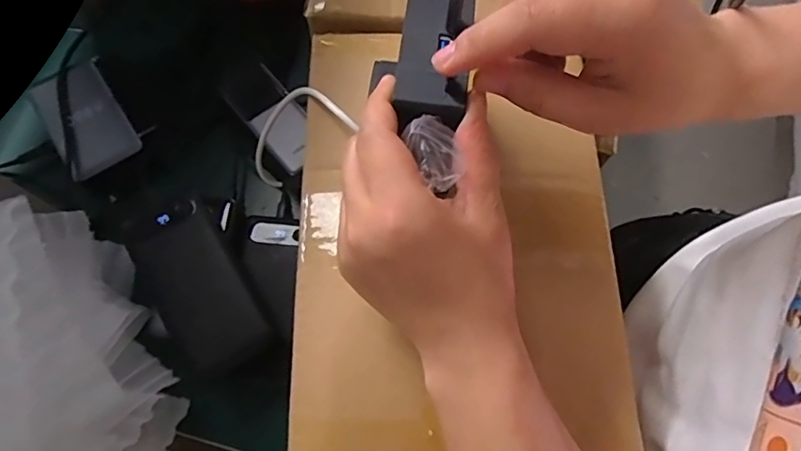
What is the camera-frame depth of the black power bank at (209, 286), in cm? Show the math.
Edge pixels: (161, 208), (236, 366)
True span parallel to the image plane ~ 14.6 cm
Span in pixels = sqrt((236 - 161)**2 + (366 - 208)**2) = 175 px
Focal length ~ 530 px
Depth = focal length * true span / span in pixels = 530 * 14.6 / 175 = 44.2 cm
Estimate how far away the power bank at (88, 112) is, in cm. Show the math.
Edge pixels: (54, 77), (105, 169)
True span parallel to the image plane ~ 10.4 cm
Span in pixels = sqrt((105 - 54)**2 + (169 - 77)**2) = 105 px
Depth = focal length * true span / span in pixels = 530 * 10.4 / 105 = 52.5 cm
